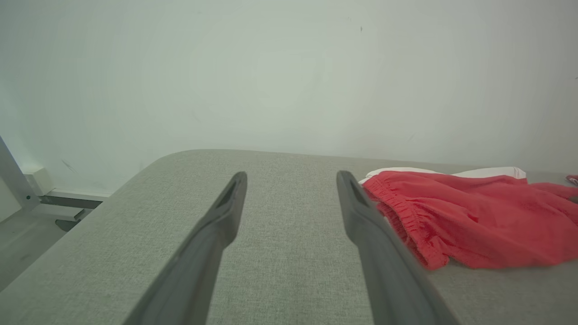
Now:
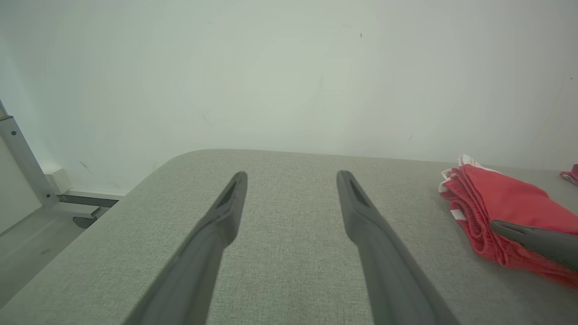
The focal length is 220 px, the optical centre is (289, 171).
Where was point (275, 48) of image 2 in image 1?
[269, 42]
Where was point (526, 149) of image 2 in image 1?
[526, 150]
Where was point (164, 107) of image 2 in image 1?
[150, 104]
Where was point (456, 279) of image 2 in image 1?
[469, 301]
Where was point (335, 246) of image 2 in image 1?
[335, 263]
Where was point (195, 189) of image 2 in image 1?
[180, 195]
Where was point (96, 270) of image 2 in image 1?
[63, 292]
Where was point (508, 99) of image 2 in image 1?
[510, 99]
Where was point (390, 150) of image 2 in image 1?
[389, 150]
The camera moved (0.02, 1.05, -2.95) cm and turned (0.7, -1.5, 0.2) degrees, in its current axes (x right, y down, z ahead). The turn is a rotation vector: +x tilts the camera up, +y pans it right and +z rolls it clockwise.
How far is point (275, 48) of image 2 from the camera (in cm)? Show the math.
In image 1: (269, 42)
Lens distortion: small
Corrected for the turn = (269, 42) rotated by (-0.7, 1.5, -0.2) degrees = (274, 46)
Disparity in y = 46 - 48 = -2 px, too small to triangulate
Depth ≈ 53.0 cm
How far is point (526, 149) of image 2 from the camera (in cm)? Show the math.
In image 1: (526, 150)
Lens distortion: too large to triangulate
Depth ≈ 60.0 cm
